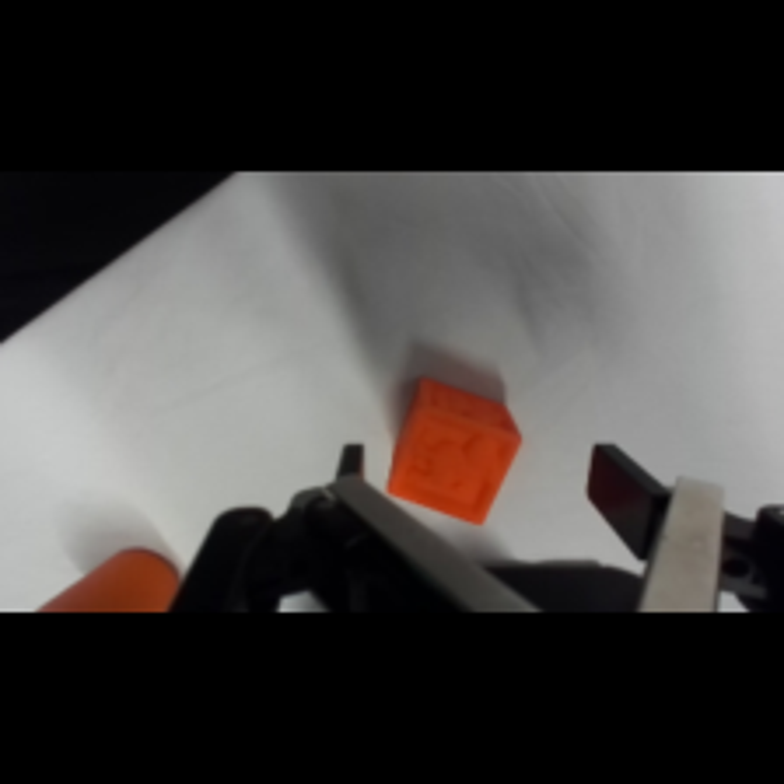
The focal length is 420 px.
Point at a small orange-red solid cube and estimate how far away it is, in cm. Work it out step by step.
Location: (456, 449)
Edge pixels: (405, 434), (507, 470)
Size in pixels = √((507 - 405)² + (470 - 434)²) = 108 px
Real size ≈ 5.5 cm
Depth = focal length · real size / size in pixels = 420 · 5.5 / 108 = 21.4 cm
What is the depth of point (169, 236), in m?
0.247
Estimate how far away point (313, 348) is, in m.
0.258
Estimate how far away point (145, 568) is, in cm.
29.5
